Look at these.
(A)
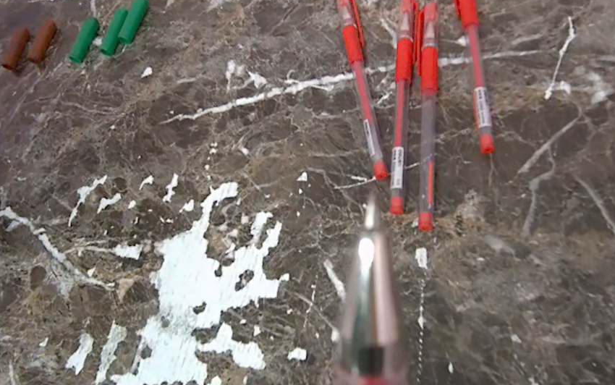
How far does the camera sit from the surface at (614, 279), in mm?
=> Roughly 218 mm from the viewpoint.
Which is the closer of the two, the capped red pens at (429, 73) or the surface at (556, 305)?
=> Looks like the surface at (556, 305).
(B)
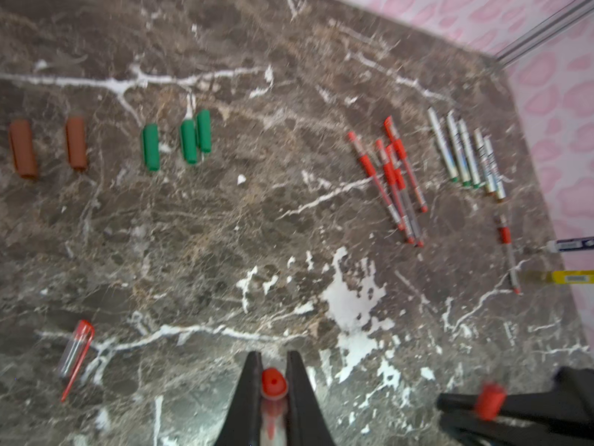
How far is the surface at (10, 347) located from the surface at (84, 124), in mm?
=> 172 mm or so.
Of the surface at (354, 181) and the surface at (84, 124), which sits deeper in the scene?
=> The farther one is the surface at (354, 181).
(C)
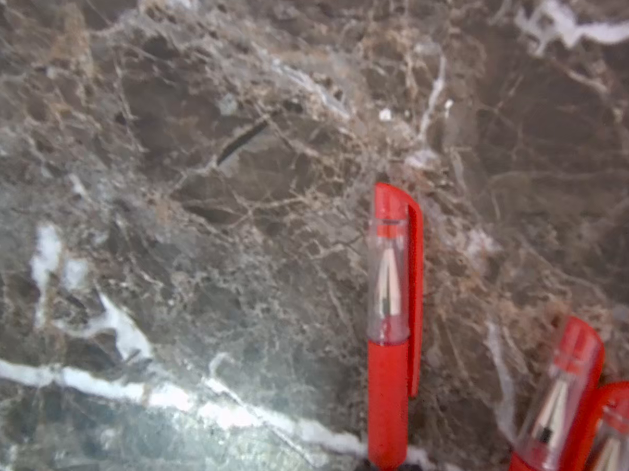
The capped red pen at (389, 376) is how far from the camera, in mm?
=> Looks like 85 mm.
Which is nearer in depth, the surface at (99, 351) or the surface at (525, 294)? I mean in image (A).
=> the surface at (525, 294)
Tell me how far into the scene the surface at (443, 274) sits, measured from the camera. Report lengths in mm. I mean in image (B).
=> Somewhere near 410 mm.
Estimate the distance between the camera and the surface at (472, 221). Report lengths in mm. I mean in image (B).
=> It's roughly 477 mm from the lens.
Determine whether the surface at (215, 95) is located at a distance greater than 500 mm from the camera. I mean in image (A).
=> no
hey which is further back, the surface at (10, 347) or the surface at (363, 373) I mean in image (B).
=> The surface at (363, 373) is further away.
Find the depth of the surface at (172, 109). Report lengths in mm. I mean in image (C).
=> Looks like 104 mm.
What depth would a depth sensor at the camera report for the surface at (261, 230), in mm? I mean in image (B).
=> Estimated at 271 mm.
